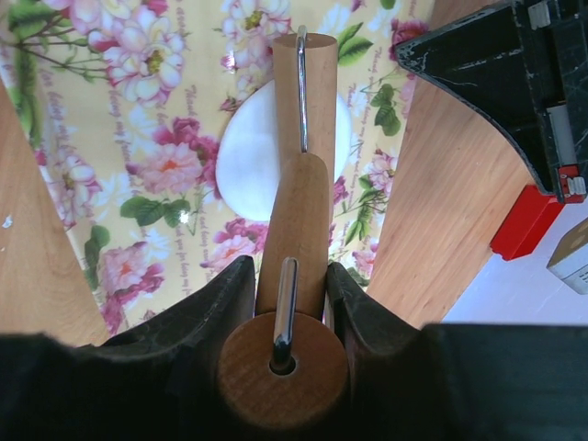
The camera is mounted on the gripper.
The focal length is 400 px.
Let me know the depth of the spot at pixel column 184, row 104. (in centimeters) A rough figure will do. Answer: roughly 19 cm
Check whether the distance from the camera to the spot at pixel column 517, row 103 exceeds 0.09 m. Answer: yes
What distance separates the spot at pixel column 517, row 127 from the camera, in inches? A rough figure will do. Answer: roughly 8 in
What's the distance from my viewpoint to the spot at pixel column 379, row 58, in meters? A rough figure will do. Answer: roughly 0.24 m
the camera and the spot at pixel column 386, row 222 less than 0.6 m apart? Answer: yes
